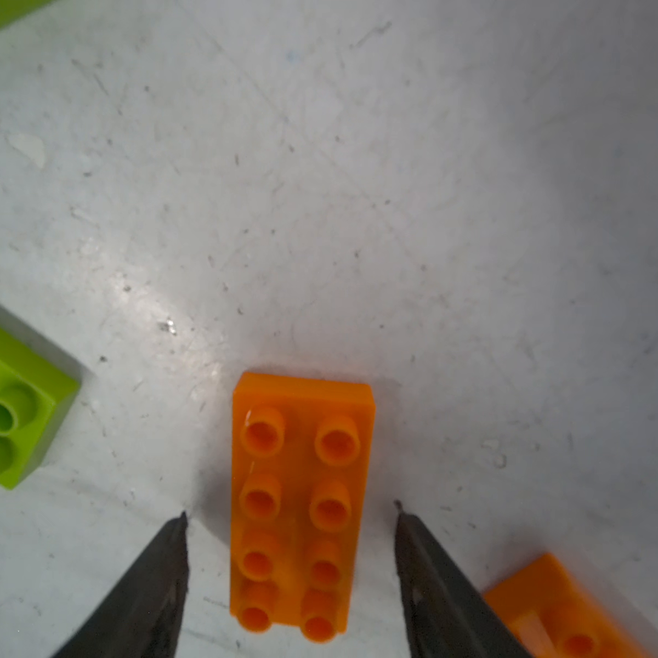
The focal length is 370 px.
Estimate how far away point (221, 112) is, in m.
0.076
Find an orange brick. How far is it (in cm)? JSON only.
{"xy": [302, 423], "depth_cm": 8.0}
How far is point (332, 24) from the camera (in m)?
0.070
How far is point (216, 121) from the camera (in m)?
0.077
